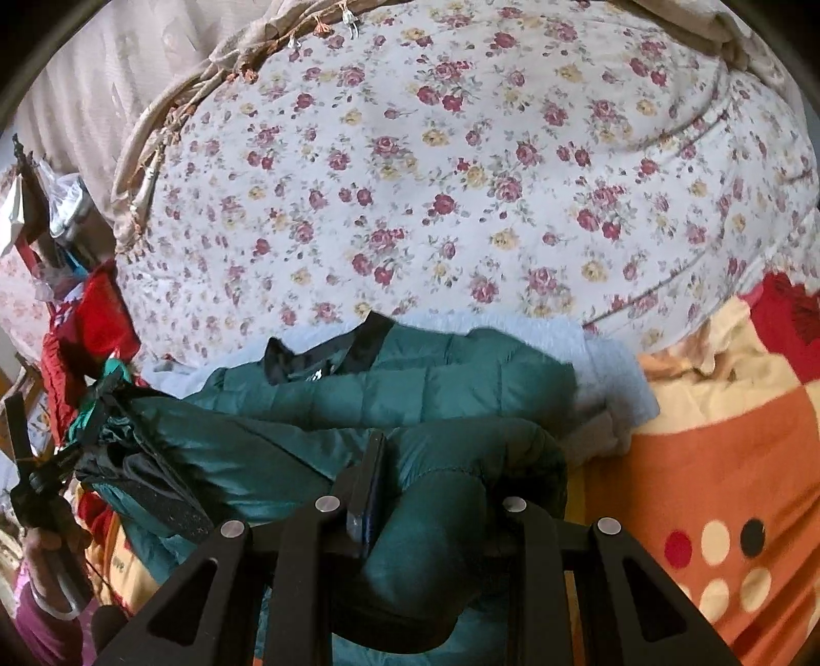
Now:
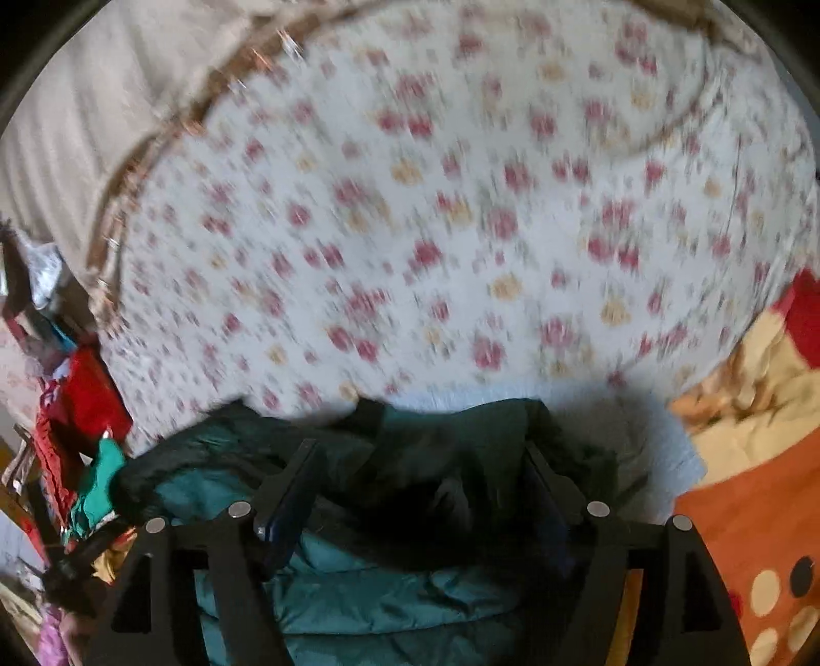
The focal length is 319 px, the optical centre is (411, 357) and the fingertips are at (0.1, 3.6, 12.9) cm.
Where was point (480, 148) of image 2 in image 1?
[500, 126]
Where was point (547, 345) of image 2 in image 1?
[534, 289]
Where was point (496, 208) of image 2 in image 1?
[506, 176]
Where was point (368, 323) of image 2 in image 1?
[386, 254]
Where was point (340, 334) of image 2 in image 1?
[361, 261]
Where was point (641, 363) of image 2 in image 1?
[613, 317]
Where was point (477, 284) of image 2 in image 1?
[482, 234]
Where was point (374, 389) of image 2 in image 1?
[384, 308]
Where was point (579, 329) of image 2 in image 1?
[562, 280]
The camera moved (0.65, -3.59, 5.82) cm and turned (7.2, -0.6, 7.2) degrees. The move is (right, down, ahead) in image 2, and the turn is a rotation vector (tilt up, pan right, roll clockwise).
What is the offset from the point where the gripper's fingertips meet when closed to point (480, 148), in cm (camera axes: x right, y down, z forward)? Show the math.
In image 1: (500, 126)
Lens distortion: too large to triangulate
Depth ≈ 22.4 cm
Right of the camera ≈ 6.0 cm
Down from the camera ≈ -17.8 cm
Offset = (right, down, depth) - fingertips = (6.0, -17.8, 22.4) - (0.1, 3.6, 12.9) = (5.9, -21.4, 9.5) cm
Between the fingers? no
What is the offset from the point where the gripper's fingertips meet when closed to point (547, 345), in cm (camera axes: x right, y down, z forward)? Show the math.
In image 1: (534, 289)
Lens distortion: too large to triangulate
Depth ≈ 25.3 cm
Right of the camera ≈ 11.6 cm
Down from the camera ≈ -1.0 cm
Offset = (right, down, depth) - fingertips = (11.6, -1.0, 25.3) - (0.1, 3.6, 12.9) = (11.5, -4.6, 12.4) cm
Between the fingers? no
